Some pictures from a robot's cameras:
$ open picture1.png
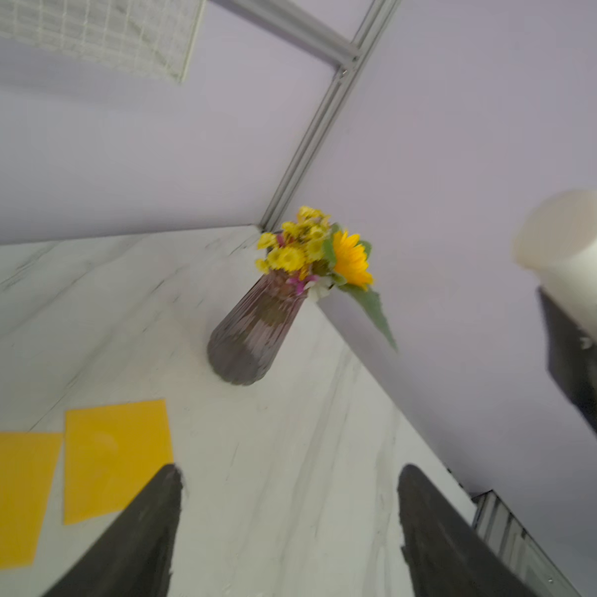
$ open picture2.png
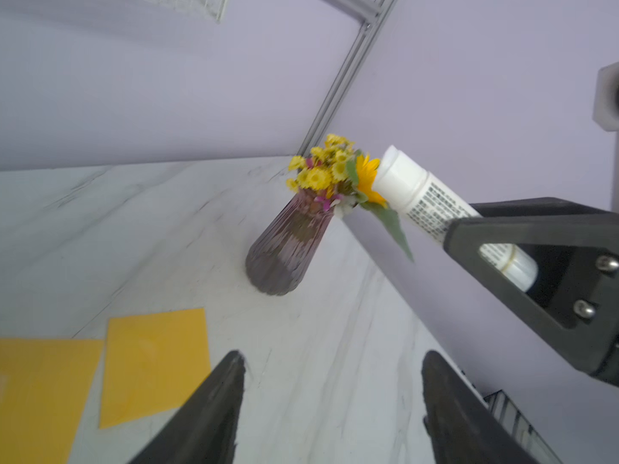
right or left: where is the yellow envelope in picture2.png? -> Left
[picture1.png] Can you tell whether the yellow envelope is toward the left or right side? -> Left
